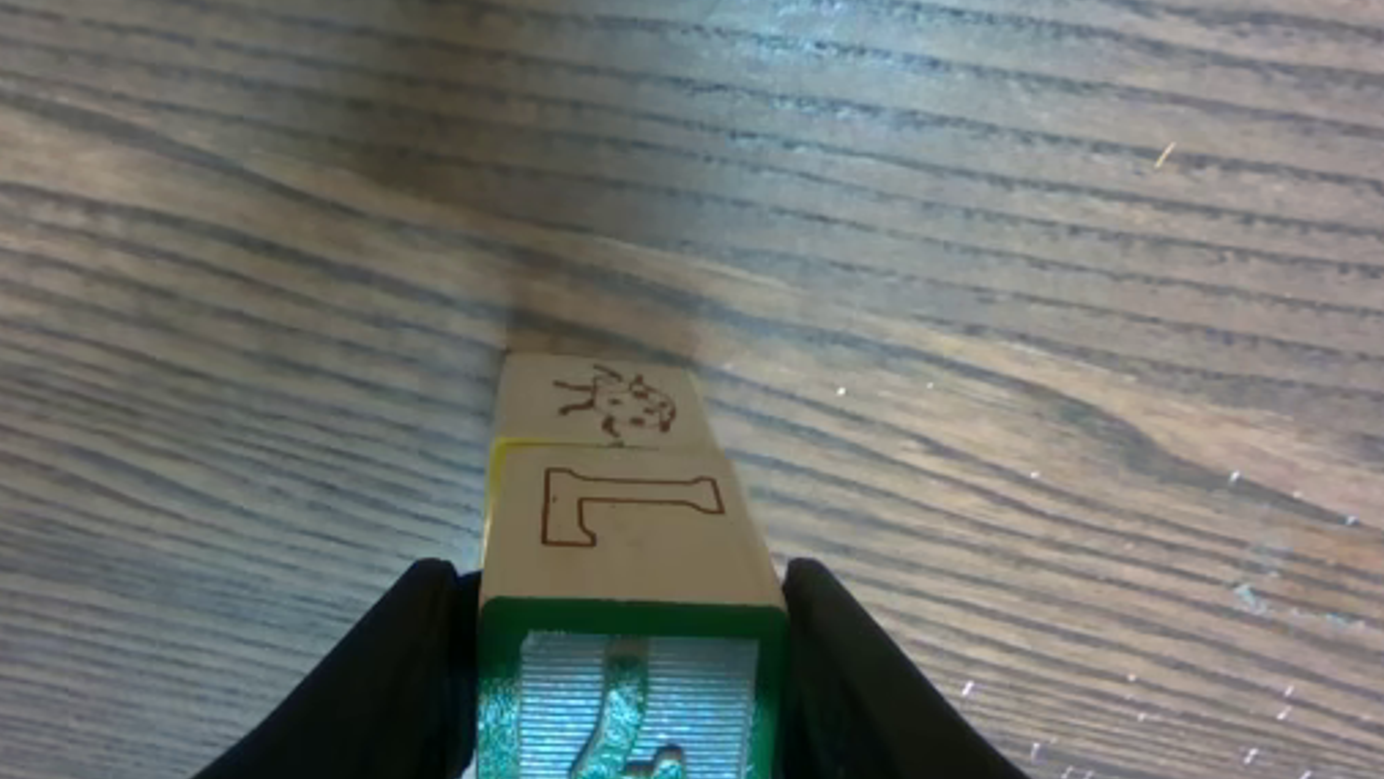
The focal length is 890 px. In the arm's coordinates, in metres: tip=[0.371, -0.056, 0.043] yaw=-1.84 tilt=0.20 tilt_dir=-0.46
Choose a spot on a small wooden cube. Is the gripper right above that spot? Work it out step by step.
Small wooden cube: at (622, 528)
Where the gripper would land: (588, 611)
Error right in the picture ≈ 0.004 m
Error up in the picture ≈ 0.008 m
Picture right, in the arm's axes = (cos(yaw), sin(yaw)) = (cos(-1.84), sin(-1.84)) = (-0.266, -0.964)
Picture up, in the arm's axes = (-sin(yaw), cos(yaw)) = (0.964, -0.266)
Move = error right × picture right + error up × picture up = 0.004 × (-0.266, -0.964) + 0.008 × (0.964, -0.266) = (0.007, -0.006) m
Goal = tip + move = (0.371, -0.056) + (0.007, -0.006) = (0.378, -0.062) m
Distance to move = √(0.007² + (-0.006)²) = 0.009 m
Lined up (within 0.02 m)? 0.009 < 0.02, so yes
